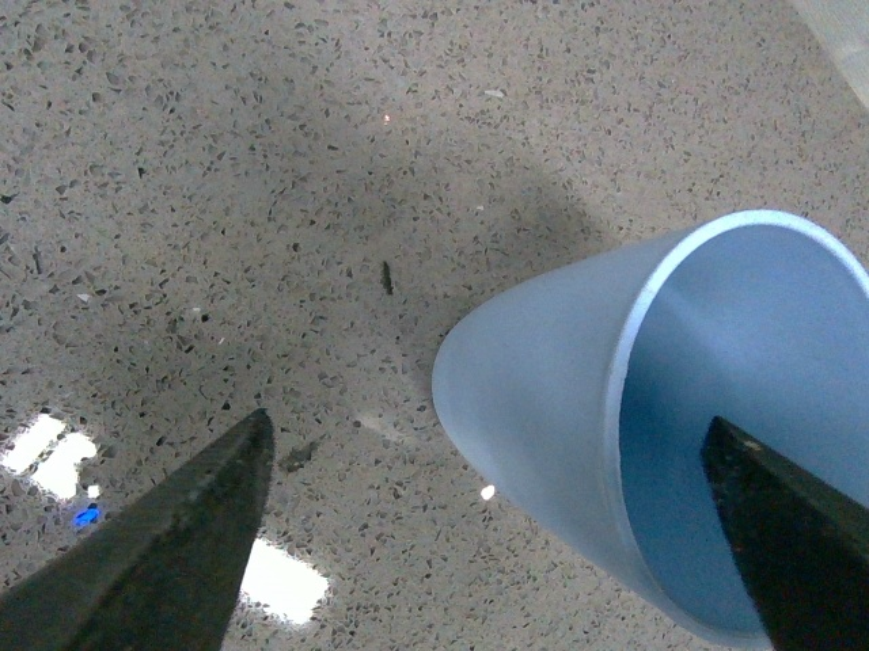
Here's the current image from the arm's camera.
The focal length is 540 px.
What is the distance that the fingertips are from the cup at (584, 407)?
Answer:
Distance is 2.2cm.
